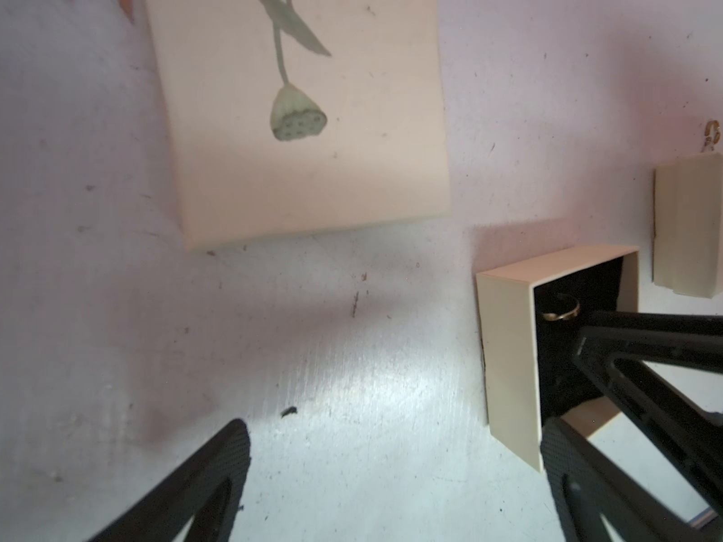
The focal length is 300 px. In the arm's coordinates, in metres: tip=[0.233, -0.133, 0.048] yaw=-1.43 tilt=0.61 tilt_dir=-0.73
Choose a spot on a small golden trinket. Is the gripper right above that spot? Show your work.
Small golden trinket: pixel (711, 133)
Going straight down, the gripper lands at: (352, 387)
Gap right in the image ≈ 0.311 m
Gap up in the image ≈ 0.139 m
Image right, in the arm's axes = (cos(yaw), sin(yaw)) = (cos(-1.43), sin(-1.43)) = (0.140, -0.990)
Image up, in the arm's axes = (-sin(yaw), cos(yaw)) = (0.990, 0.140)
Move = gap right × image right + gap up × image up = 0.311 × (0.140, -0.990) + 0.139 × (0.990, 0.140) = (0.181, -0.288) m
Target = tip + move = (0.233, -0.133) + (0.181, -0.288) = (0.414, -0.421) m
Length of the move = √(0.181² + (-0.288)²) = 0.340 m
Lined up (within 0.02 m)? 0.340 ≥ 0.02, so no
